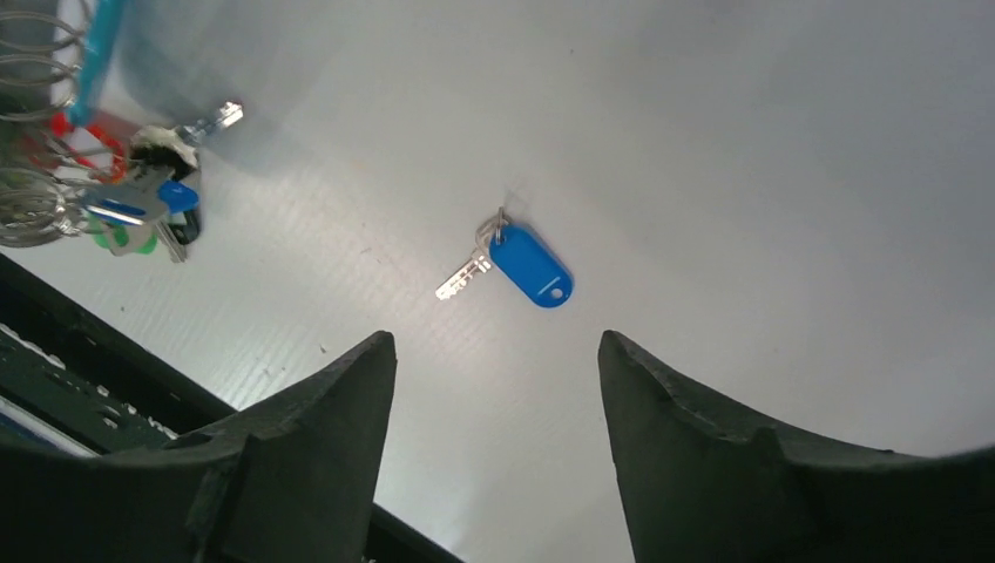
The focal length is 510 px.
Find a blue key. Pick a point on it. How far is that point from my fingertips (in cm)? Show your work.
Where the fingertips would meet: at (495, 340), depth: about 14.9 cm
Blue key: at (523, 258), depth: about 23.8 cm
Forward = object depth - fingertip depth = 23.8 - 14.9 = 8.9 cm
Right of the fingertips: about 1.2 cm
Down from the fingertips: about -2.8 cm
Total distance = sqrt(forward^2 + right^2 + down^2) = sqrt(8.9^2 + 1.2^2 + (-2.8)^2) = 9.4 cm
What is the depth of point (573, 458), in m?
0.29
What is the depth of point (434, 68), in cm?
21.3
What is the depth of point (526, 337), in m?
0.26
